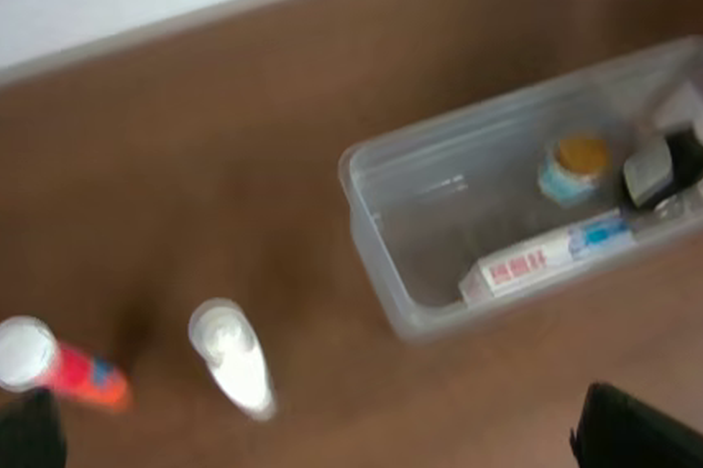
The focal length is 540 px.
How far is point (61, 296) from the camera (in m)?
0.435
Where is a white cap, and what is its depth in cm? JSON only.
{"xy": [18, 350], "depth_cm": 27.8}
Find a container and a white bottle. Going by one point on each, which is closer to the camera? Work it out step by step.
Container: pixel (449, 202), depth ≈ 46.6 cm
White bottle: pixel (222, 337), depth ≈ 27.8 cm
Comparison: 27.8 < 46.6
Answer: white bottle
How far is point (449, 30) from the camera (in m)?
0.554
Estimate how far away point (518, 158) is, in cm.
47.2
